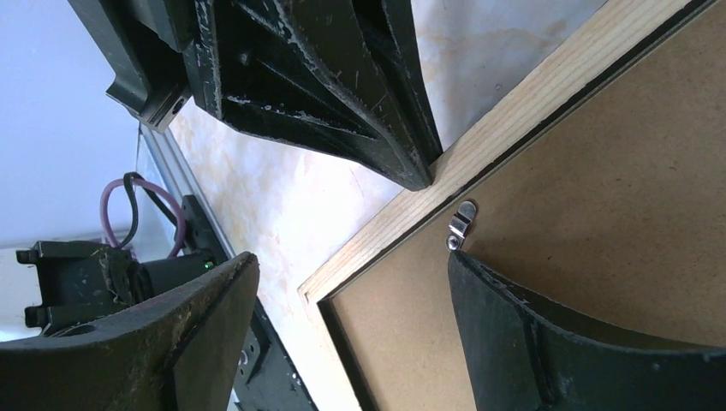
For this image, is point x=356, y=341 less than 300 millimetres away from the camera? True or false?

true

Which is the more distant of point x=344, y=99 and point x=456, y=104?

point x=456, y=104

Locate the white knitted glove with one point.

not in this picture

